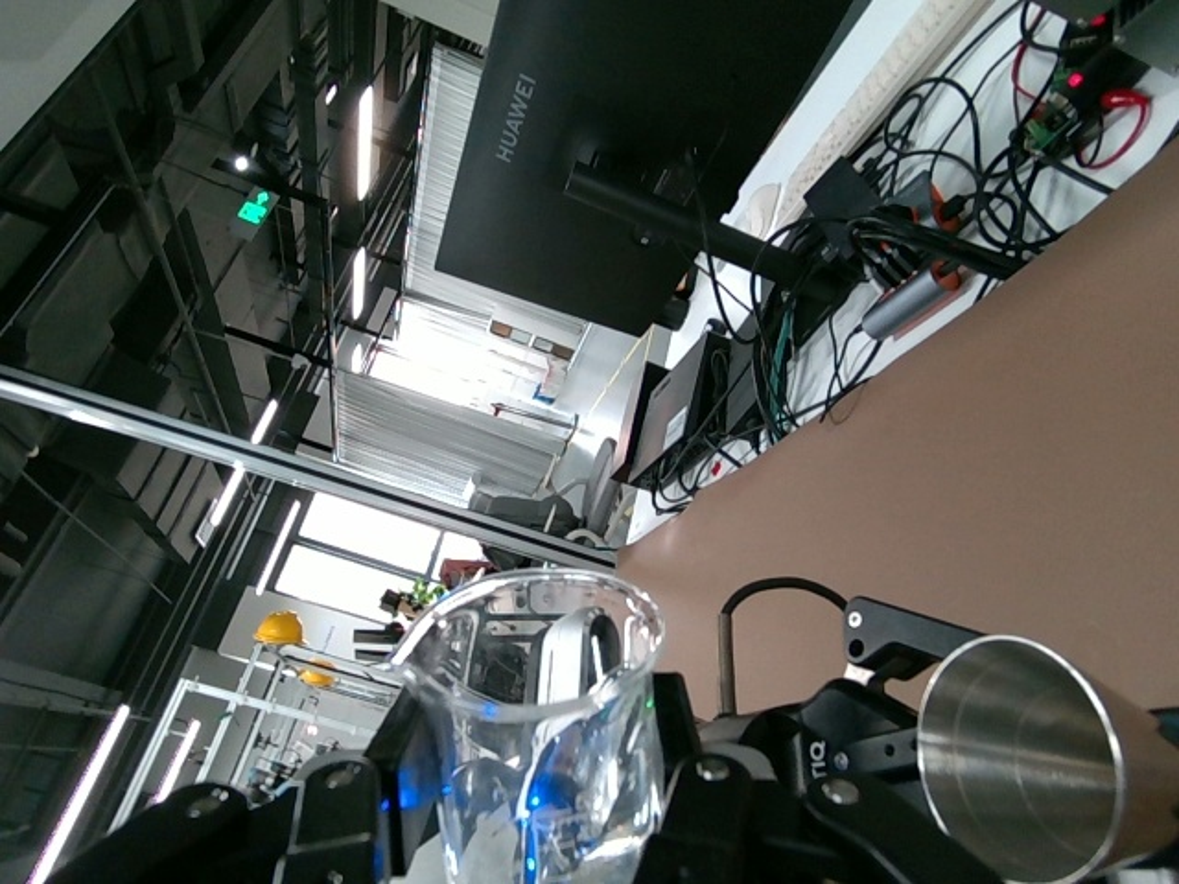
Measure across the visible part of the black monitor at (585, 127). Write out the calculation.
Real size ≈ 31.5 cm
Opposite edges: (477, 100), (750, 169)
Size in the image = √((750 - 477)² + (169 - 100)²) = 282 px
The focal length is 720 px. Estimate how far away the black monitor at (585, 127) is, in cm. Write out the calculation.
Distance from the camera = focal length · real size / size in the image = 720 · 31.5 / 282 = 80.4 cm
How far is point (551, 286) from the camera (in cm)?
98.5
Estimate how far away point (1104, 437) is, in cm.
40.0
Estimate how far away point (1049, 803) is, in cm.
17.3
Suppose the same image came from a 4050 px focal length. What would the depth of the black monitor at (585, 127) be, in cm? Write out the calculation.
Distance from the camera = focal length · real size / size in the image = 4050 · 31.5 / 282 = 452.4 cm
